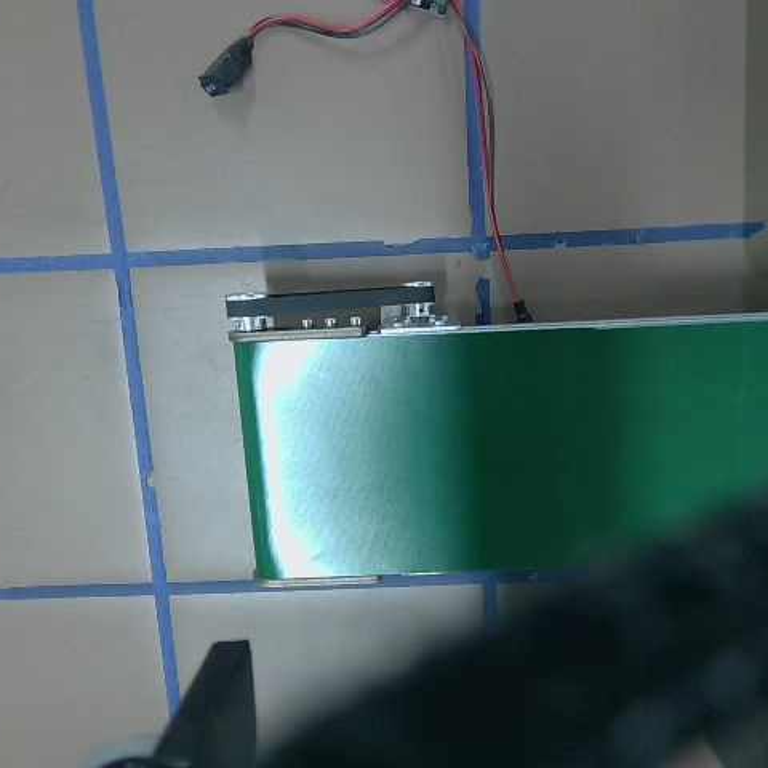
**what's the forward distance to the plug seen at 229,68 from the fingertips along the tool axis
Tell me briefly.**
12.5 inches more.

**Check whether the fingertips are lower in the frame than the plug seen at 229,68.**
Yes.

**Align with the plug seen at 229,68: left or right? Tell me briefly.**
Left, I think.

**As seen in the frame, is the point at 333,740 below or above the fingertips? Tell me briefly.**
The point at 333,740 appears below the fingertips in the frame.

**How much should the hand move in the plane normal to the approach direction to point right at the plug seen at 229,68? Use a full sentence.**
The gripper should go 5.0 inches to the left and 8.5 inches up.

